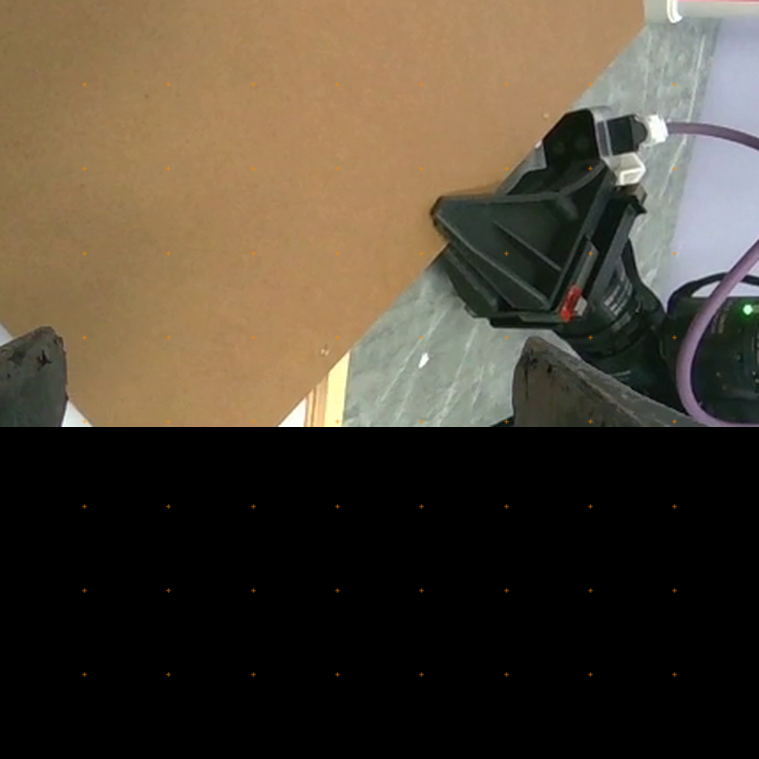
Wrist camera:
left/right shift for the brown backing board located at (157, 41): 5.0 centimeters to the left
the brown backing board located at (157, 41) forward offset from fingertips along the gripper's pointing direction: 13.7 centimeters
